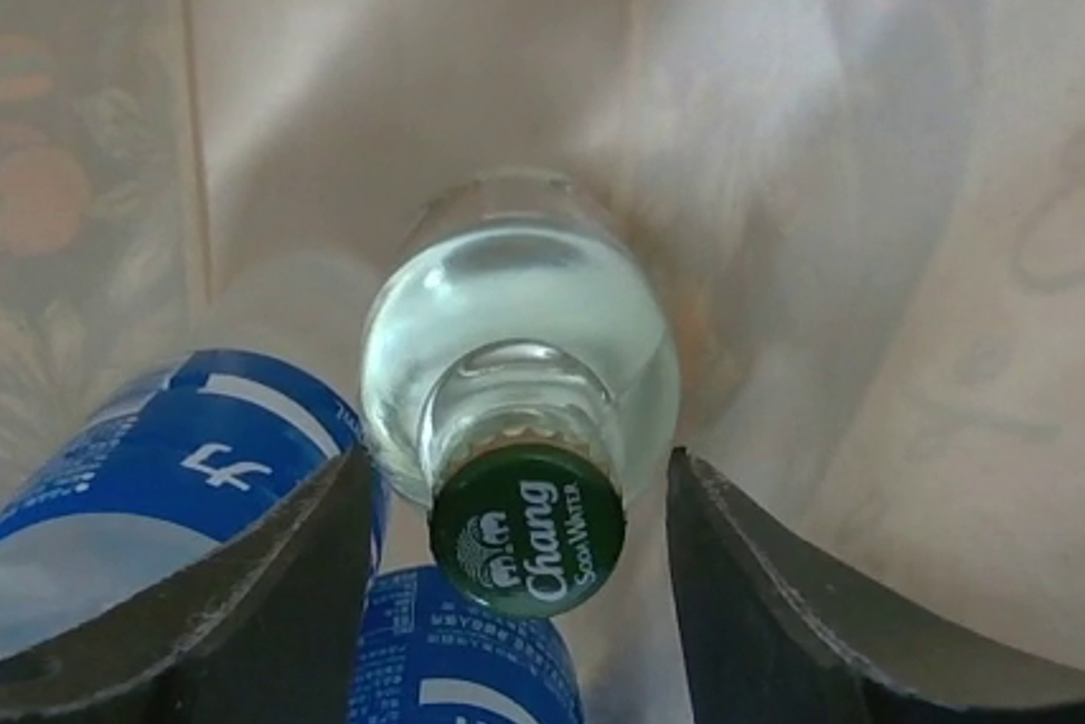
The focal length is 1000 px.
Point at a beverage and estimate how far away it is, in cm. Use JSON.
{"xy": [519, 387], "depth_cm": 14.9}
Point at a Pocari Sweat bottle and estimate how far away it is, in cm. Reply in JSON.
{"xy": [209, 438], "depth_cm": 16.4}
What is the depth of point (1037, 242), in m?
0.300
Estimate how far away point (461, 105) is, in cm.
28.1
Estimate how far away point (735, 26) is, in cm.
27.8
